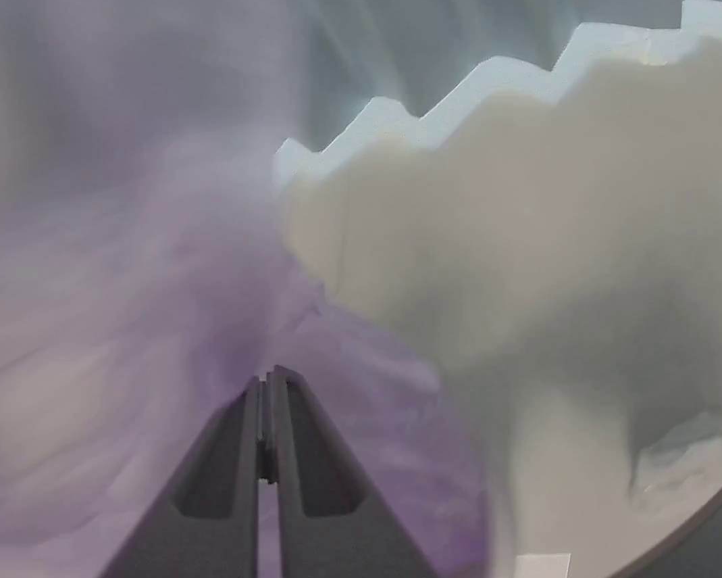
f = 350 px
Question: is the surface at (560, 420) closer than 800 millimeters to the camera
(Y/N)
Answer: Y

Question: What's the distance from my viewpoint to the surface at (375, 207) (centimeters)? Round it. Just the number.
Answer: 54

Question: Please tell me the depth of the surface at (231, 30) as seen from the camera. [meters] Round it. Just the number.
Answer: 0.39

